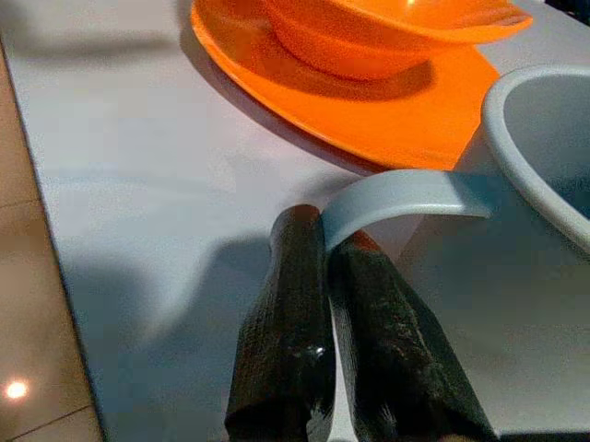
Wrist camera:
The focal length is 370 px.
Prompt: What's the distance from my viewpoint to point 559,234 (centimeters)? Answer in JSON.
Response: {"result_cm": 7.0}

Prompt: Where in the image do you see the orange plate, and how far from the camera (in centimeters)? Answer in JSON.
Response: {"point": [369, 110], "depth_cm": 22.1}

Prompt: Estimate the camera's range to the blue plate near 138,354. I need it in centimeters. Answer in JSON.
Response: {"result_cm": null}

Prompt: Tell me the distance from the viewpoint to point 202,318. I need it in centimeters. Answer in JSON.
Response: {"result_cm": 12.0}

